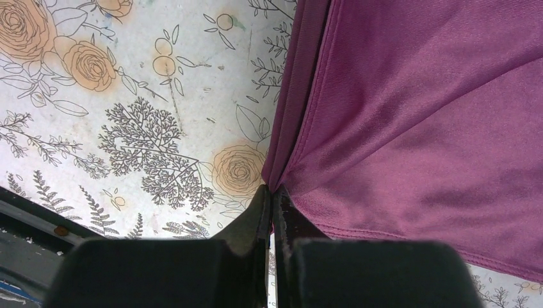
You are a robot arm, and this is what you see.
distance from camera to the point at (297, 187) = 177 millimetres
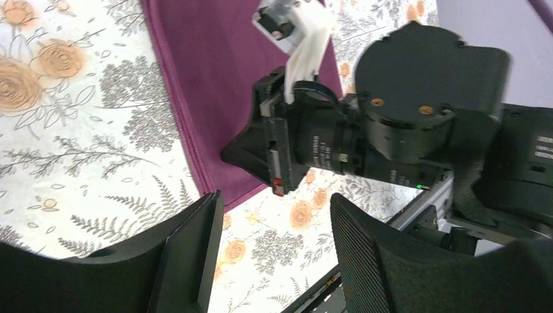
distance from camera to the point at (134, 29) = 269 millimetres
